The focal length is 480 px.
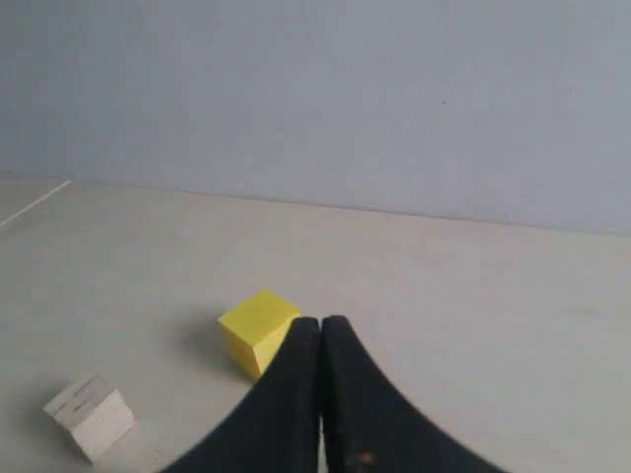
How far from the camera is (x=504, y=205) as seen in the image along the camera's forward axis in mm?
611

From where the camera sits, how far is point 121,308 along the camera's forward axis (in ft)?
2.04

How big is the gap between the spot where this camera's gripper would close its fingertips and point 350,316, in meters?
0.43

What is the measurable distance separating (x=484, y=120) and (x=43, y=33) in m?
0.68

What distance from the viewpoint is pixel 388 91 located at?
0.59 meters

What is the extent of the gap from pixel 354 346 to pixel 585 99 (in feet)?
1.66

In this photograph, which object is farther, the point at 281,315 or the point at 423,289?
the point at 423,289

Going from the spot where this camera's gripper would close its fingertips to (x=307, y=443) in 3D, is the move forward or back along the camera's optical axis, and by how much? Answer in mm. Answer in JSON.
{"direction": "back", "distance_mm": 52}

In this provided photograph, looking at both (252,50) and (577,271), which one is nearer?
(577,271)

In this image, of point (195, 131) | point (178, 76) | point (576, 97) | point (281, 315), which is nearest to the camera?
point (281, 315)

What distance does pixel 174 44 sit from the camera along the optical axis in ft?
2.23

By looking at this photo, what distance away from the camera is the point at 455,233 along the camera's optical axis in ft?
2.07

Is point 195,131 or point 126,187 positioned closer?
point 195,131

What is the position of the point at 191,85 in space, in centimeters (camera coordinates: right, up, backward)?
(-17.7, 19.3, -71.1)

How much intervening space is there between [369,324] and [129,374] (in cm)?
26.3

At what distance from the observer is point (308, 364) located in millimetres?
93

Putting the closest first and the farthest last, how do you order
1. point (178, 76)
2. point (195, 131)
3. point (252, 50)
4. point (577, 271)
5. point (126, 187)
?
point (577, 271), point (252, 50), point (178, 76), point (195, 131), point (126, 187)

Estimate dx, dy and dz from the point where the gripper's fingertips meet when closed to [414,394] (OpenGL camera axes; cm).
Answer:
(9.0, -12.7, -32.3)

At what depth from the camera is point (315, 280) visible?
59.9 centimetres

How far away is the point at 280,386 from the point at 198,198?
0.77 m

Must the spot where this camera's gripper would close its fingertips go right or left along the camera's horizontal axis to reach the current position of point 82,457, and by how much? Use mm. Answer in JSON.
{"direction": "left", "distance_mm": 214}

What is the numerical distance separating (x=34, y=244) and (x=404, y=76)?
25.02 inches

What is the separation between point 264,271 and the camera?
0.63 meters

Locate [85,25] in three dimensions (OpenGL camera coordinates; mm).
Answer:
(-340, 287, -730)

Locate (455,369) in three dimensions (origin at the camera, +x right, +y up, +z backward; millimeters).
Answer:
(133, -142, -458)

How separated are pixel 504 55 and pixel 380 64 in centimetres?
13.6

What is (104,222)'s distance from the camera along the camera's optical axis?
0.81 metres
